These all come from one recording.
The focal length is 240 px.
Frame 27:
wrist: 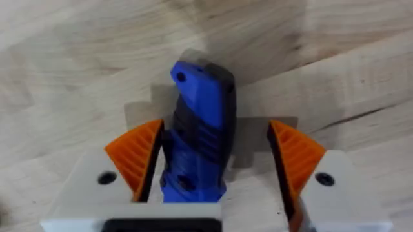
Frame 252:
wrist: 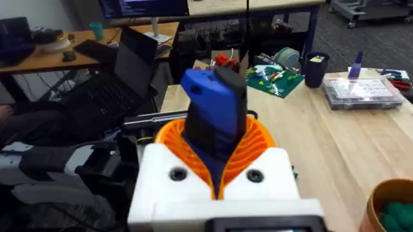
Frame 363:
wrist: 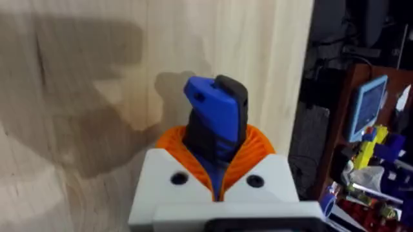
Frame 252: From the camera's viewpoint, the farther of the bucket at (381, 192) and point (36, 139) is point (36, 139).
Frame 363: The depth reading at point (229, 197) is 0.112 m.
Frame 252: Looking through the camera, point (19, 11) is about 2.229 m away.
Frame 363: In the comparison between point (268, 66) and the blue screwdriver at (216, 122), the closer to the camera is the blue screwdriver at (216, 122).
